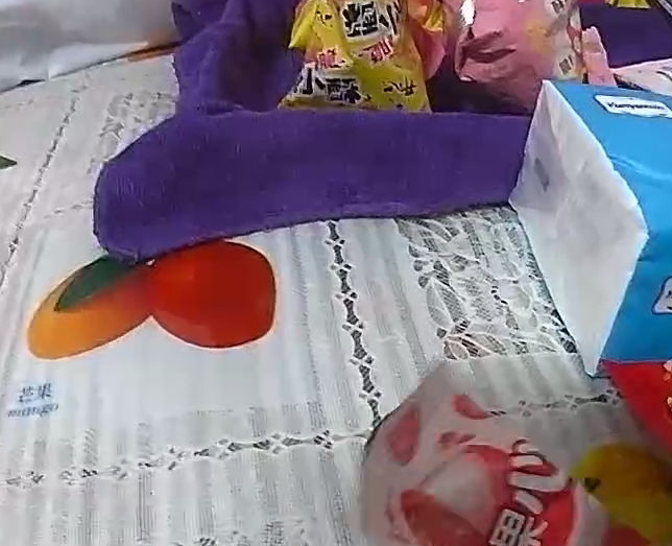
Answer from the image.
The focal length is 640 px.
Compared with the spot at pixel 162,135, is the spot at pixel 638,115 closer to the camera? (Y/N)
Y
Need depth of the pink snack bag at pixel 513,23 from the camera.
Approximately 9.4 in
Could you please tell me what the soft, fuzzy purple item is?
A purple towel or cloth
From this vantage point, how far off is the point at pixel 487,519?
Approximately 3.9 in
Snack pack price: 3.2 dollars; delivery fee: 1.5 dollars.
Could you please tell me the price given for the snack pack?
3.2 dollars
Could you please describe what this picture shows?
A purple cloth lies on a white lace-patterned tablecloth printed with fruit, surrounded by colorful snack packages and a blue and white package.
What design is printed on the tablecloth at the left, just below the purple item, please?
Orange and red mangoes with a green leaf
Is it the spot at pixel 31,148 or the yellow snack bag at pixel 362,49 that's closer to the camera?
The yellow snack bag at pixel 362,49
